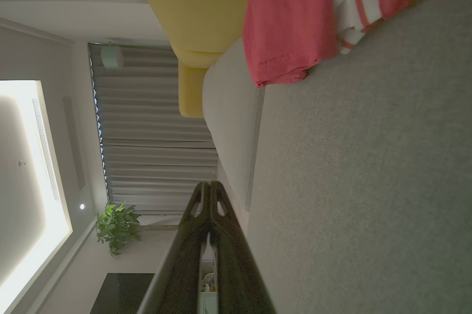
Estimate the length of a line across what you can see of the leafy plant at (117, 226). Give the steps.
Actual size ≈ 70.6 cm
Edge pixels: (98, 241), (136, 213)
Apparent size = √((136 − 98)² + (241 − 213)²) = 47 px
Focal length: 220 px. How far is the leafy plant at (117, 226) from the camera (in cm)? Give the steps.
Distance = focal length × actual size ÷ apparent size = 220 × 70.6 ÷ 47 = 330.5 cm
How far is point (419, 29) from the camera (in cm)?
11.1
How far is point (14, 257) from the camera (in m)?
2.38
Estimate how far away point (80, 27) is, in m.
2.25
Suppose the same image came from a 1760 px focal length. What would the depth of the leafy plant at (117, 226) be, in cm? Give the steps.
Distance = focal length × actual size ÷ apparent size = 1760 × 70.6 ÷ 47 = 2643.7 cm
